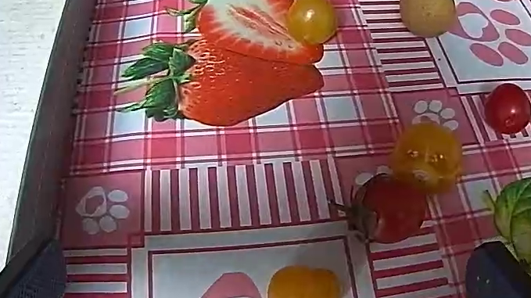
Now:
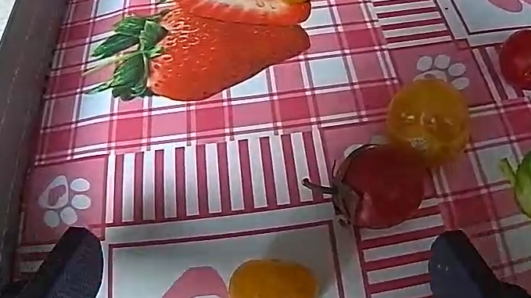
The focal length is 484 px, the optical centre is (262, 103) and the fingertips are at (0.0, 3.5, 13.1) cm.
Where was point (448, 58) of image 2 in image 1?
[440, 103]
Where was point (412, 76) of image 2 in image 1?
[411, 117]
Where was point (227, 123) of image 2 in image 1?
[253, 148]
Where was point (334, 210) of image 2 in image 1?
[349, 227]
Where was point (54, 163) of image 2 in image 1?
[90, 174]
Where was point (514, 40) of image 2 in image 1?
[497, 91]
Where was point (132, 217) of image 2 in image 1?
[170, 226]
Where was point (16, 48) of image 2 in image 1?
[60, 64]
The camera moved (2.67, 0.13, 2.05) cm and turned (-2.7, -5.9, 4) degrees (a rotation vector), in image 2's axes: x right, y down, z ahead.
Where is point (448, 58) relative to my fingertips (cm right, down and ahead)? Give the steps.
Same point in image 1: (440, 103)
Lens distortion: large, but it has little effect on this depth
With the camera's turn undone = (440, 103) rotated by (2.7, 5.9, -4) degrees = (498, 65)
Parallax in x = 498 - 448 = 50 px
Pixels from centre = 498 - 262 = 236 px
Depth = (focal length * move right - pixels from centre * move ahead) / parallax = (484 * 2.67 - 236 * 2.05) / 50 = (1292.28 - 483.8) / 50 = 808.48 / 50 = 16.2 cm
Right of the camera: about 6.5 cm
Down from the camera: about -1.6 cm
From the fingertips = (right, down, depth) - fingertips = (6.5, -1.6, 16.2) - (0.0, 3.5, 13.1) = (6.5, -5.1, 3.1) cm
Would closing now pinch that exact spot? no
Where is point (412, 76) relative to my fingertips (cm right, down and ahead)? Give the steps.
Same point in image 1: (411, 117)
Lens distortion: small
With the camera's turn undone = (411, 117) rotated by (2.7, 5.9, -4) degrees = (467, 82)
Parallax in x = 467 - 412 = 55 px
Pixels from centre = 467 - 262 = 205 px
Depth = (focal length * move right - pixels from centre * move ahead) / parallax = (484 * 2.67 - 205 * 2.05) / 55 = (1292.28 - 420.25) / 55 = 872.03 / 55 = 15.9 cm
Right of the camera: about 5.1 cm
Down from the camera: about -0.9 cm
From the fingertips = (right, down, depth) - fingertips = (5.1, -0.9, 15.9) - (0.0, 3.5, 13.1) = (5.1, -4.4, 2.8) cm
Would closing now pinch that exact spot? no
